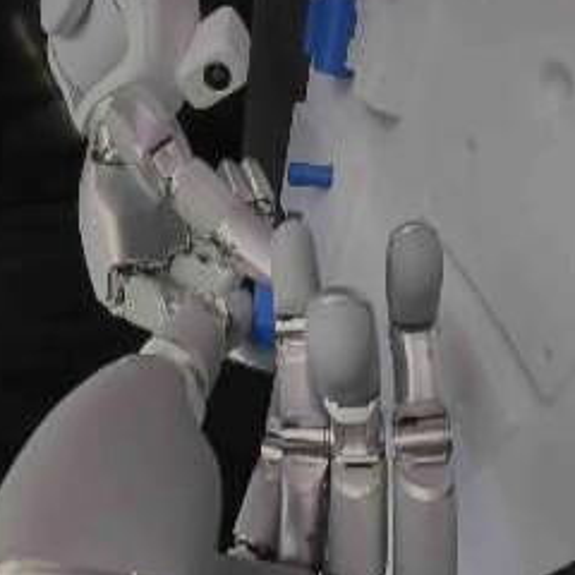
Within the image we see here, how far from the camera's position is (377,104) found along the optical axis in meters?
0.205

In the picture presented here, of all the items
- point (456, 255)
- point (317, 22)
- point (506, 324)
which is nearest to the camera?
point (506, 324)

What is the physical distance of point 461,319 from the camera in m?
0.157

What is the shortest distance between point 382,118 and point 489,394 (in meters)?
0.156

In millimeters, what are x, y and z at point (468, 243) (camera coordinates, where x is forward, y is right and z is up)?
(150, 88, 20)

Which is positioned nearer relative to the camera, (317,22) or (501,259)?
(501,259)

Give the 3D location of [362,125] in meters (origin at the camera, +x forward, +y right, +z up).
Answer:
(0.242, 0.059, 0.098)

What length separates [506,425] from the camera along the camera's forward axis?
0.421 ft

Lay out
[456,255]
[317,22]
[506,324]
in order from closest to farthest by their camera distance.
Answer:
1. [506,324]
2. [456,255]
3. [317,22]

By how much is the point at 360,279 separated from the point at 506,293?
126 mm

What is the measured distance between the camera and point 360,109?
244 millimetres

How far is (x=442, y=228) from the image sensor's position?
0.172 metres

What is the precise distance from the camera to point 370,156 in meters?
0.235

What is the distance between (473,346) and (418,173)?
83mm

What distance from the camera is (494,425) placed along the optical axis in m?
0.134

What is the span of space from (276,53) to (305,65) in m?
0.114

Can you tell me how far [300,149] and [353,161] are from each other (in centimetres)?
10.4

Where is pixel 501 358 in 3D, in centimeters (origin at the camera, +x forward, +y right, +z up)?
(13.4, 9.9, -2.1)

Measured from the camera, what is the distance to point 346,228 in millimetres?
268

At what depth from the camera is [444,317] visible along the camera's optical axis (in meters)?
0.172

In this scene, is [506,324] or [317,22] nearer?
[506,324]

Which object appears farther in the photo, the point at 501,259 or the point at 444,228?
the point at 444,228

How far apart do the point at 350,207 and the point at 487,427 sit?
0.543ft
